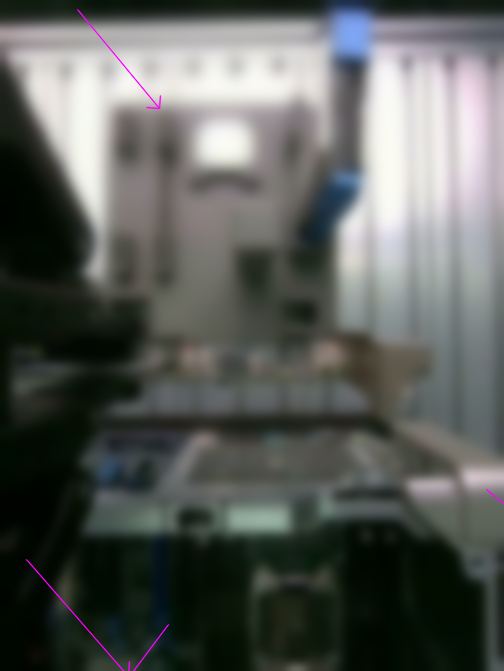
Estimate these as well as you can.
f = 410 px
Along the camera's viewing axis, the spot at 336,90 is 22.6 centimeters out.
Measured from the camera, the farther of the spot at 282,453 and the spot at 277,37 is the spot at 277,37.
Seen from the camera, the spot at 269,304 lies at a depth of 37.4 centimeters.
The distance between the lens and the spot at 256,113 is 37.4 centimeters.
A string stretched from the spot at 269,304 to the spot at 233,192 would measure 10.7 centimeters.
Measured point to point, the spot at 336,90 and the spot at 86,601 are 43.5 centimeters apart.
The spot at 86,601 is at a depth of 35.8 centimeters.
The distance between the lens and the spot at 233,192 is 37.5 centimeters.
